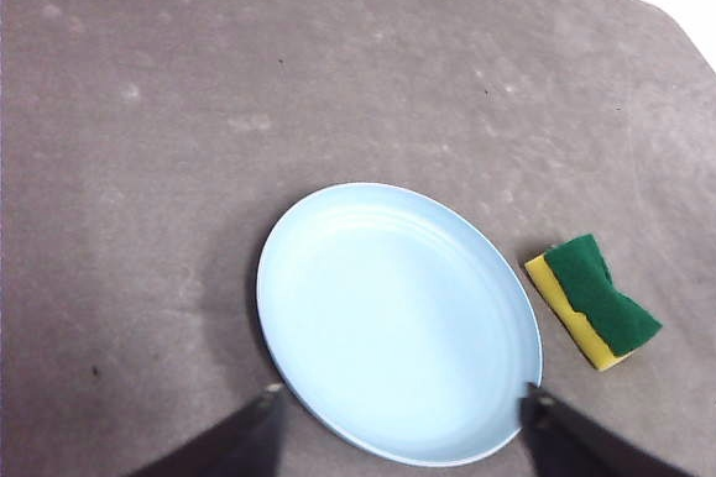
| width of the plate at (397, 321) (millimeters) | 205 |
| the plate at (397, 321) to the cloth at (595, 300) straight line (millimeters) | 170 |
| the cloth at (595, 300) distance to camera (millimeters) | 445 |
